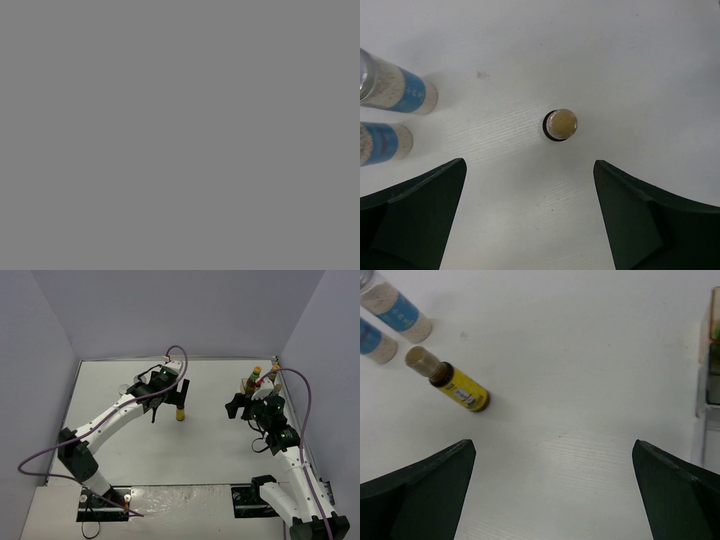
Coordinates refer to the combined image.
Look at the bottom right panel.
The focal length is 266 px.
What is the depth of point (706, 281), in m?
0.406
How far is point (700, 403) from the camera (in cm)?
32.8
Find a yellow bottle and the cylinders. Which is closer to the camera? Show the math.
Yellow bottle: pixel (455, 386), depth ≈ 34.9 cm
Cylinders: pixel (384, 300), depth ≈ 41.7 cm
Compare the depths: 34.9 < 41.7
Answer: yellow bottle
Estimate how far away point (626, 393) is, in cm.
38.0
